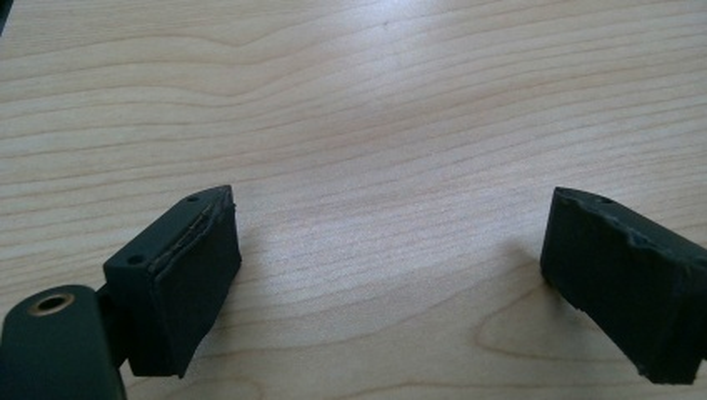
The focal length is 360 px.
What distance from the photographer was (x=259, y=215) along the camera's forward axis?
0.350ft

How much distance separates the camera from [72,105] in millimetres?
126

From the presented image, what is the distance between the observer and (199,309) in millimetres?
73

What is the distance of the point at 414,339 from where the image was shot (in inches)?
3.61

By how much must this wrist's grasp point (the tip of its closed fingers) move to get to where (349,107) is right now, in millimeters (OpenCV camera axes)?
(-11, -39, 10)

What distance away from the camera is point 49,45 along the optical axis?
0.453 feet

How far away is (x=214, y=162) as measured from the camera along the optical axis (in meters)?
0.115

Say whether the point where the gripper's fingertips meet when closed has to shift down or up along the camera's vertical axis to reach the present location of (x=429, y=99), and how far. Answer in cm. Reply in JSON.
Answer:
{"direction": "up", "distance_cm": 4.2}

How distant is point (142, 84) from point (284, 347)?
0.105m

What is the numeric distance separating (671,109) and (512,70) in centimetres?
5.4

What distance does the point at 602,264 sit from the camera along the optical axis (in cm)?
6.8

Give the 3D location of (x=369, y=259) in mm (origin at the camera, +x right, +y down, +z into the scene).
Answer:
(4, 16, 101)

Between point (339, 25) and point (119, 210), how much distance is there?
0.335 ft

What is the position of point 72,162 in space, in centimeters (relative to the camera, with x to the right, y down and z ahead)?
(-9.1, -1.2, 11.6)

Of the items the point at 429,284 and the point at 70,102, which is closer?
the point at 429,284

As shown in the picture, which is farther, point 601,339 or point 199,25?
point 199,25

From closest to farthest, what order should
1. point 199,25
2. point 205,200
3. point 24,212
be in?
point 205,200
point 24,212
point 199,25

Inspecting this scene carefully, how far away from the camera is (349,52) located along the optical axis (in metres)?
0.135

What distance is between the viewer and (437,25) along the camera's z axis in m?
0.141

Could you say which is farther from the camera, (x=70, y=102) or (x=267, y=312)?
(x=70, y=102)

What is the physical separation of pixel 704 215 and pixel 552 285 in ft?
0.175

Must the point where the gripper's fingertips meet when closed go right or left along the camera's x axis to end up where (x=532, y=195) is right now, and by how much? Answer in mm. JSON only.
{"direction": "right", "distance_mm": 44}

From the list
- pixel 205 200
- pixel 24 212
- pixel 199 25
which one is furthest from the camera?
pixel 199 25

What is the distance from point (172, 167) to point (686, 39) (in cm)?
19.2

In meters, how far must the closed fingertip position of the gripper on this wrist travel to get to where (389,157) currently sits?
0.021

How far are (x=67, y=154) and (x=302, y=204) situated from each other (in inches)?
3.15

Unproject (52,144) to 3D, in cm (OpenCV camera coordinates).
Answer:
(-10.0, -1.9, 11.9)
